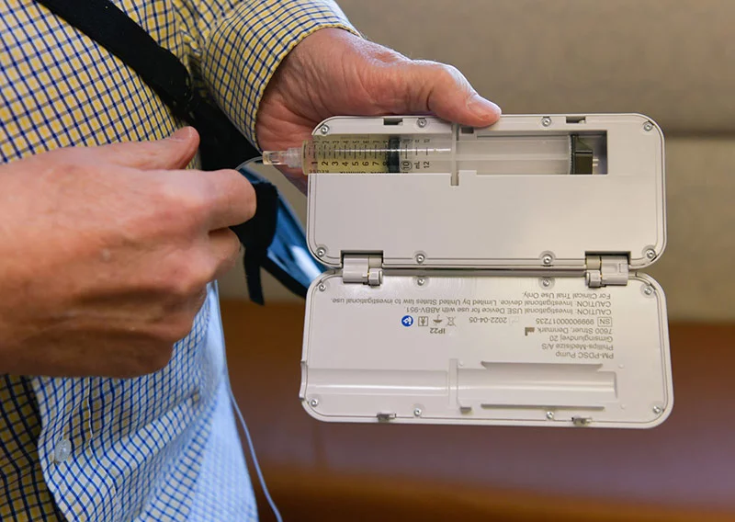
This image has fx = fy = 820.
1. Length of the hinged lid at (497, 194) (longest side)?
A: 0.377 m B: 0.173 m
B
2. Tell me the width of the white medical pump device at (487, 271) in the real world.
A: 0.171 m B: 0.421 m C: 0.268 m
A
3. To grasp the syringe, what opening width is needed?
0.018 m
